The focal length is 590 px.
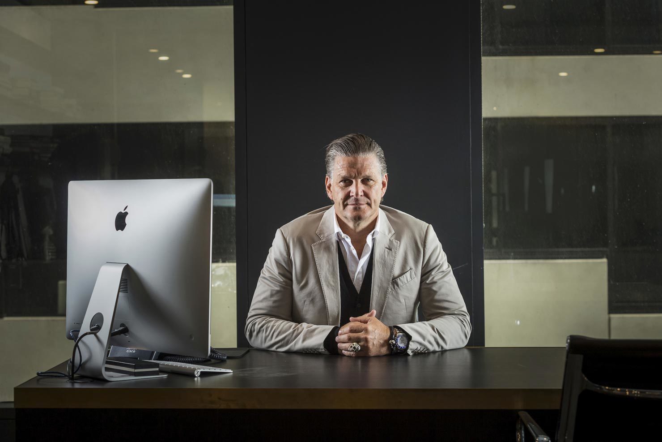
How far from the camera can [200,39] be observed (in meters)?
3.90

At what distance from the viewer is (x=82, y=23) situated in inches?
154

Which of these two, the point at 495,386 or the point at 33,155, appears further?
the point at 33,155

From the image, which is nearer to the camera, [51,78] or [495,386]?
[495,386]

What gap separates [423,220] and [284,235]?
877 millimetres

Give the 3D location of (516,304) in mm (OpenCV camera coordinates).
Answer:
(1215, 548, 3869)

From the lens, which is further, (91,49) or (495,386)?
(91,49)

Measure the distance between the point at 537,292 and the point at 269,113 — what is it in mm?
2094

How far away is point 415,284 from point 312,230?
638mm

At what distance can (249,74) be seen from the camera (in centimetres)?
370

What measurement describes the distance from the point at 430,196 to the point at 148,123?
1912 millimetres

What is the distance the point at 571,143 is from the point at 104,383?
10.5 feet

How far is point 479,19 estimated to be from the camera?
367cm

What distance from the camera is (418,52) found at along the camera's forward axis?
3.65 m

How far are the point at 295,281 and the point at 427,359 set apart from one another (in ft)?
3.61

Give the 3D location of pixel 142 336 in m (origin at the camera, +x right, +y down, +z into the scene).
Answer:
(-0.63, 0.39, 1.98)

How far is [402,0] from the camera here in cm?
365

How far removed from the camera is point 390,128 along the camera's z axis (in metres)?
3.65

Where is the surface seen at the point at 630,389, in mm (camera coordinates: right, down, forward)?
(698, 392, 1376)

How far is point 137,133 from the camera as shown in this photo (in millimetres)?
3910

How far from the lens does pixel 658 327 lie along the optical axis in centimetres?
390
